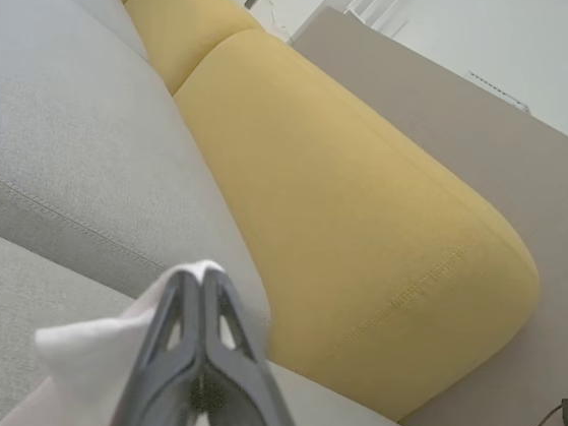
[request] Verify: point (205, 348) has smaller depth from the camera than point (296, 40). Return a boolean.
[reply] true
[request] Tell me how far into the scene point (175, 56) sits, measured from the camera. Round it.
[reply] 169 cm or so.
[request] Point (252, 62) is how far from the camera? Round it.
[reply] The camera is 138 cm from point (252, 62).
[request] Tell me whether point (321, 290) is closer to the camera than point (219, 372). Return a boolean.
[reply] false
[request] How far off is point (502, 342) from whoever took this picture? Round it.
[reply] Maybe 89 cm.
[request] what is distance between point (205, 348) and point (502, 342)
Round it.
[reply] I'd say 91 cm.
